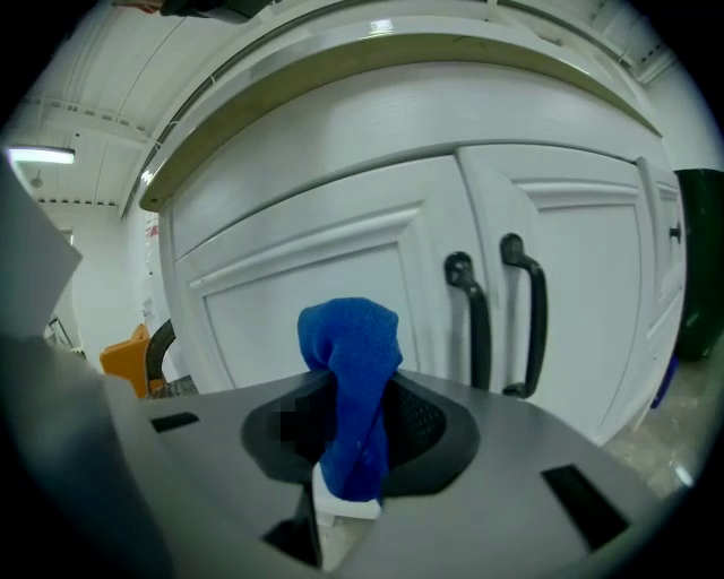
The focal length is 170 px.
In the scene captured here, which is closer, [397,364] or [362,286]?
[397,364]

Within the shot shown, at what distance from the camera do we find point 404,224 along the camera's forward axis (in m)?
0.099

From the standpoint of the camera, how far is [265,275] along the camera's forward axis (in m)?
0.119

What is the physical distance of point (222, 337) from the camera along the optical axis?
0.137 m

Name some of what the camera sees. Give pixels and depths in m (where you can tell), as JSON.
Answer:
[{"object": "pale counter", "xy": [373, 51]}, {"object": "blue cloth", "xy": [352, 340], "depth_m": 0.087}]

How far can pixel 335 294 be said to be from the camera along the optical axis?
0.370ft

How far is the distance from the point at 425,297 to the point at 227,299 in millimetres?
162

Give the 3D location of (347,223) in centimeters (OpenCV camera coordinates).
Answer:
(-1.0, -4.0, 10.4)

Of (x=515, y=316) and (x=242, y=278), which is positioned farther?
(x=242, y=278)

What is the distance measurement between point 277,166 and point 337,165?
1.91 inches

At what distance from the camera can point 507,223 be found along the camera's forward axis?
0.285 ft

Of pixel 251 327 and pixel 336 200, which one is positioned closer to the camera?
pixel 336 200

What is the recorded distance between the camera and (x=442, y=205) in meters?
0.093

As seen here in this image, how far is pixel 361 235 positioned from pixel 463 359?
4.22 inches

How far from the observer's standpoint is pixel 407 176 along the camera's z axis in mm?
94

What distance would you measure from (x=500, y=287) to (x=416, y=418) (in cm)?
9.1

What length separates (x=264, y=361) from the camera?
131 mm

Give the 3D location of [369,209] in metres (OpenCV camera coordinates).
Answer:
(0.003, -0.047, 0.100)
